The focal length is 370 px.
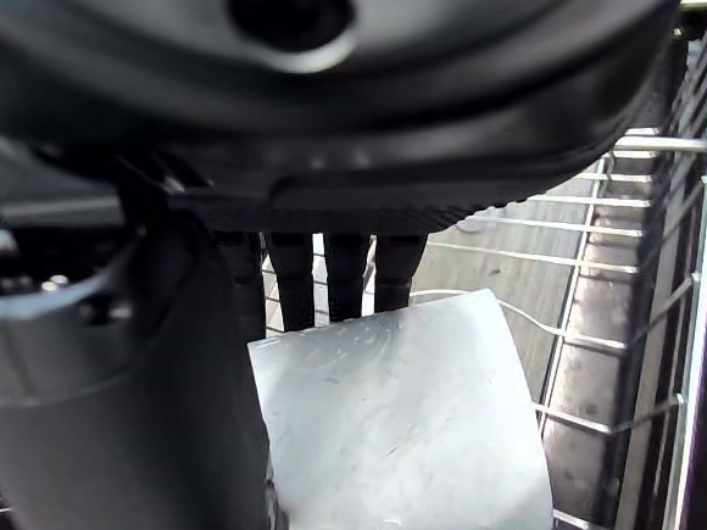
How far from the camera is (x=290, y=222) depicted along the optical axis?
0.07 m

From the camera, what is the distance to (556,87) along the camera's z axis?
0.05 metres

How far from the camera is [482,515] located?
3.71 inches

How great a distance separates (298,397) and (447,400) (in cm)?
4.6

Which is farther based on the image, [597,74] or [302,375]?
[302,375]

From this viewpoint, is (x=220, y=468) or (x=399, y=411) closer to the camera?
(x=220, y=468)

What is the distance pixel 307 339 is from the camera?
0.406 feet

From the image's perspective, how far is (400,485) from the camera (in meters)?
0.10

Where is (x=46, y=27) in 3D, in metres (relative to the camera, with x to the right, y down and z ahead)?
(-0.035, -0.027, 0.041)

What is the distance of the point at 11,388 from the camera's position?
3.8 centimetres

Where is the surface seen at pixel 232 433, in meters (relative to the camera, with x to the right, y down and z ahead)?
(-0.022, 0.030, 0.063)

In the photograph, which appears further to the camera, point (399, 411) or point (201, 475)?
point (399, 411)

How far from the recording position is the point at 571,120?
0.173 feet

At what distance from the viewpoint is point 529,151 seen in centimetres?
5.4

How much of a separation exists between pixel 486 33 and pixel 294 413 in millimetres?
105

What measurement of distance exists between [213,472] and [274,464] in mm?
52

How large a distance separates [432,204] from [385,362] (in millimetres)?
66
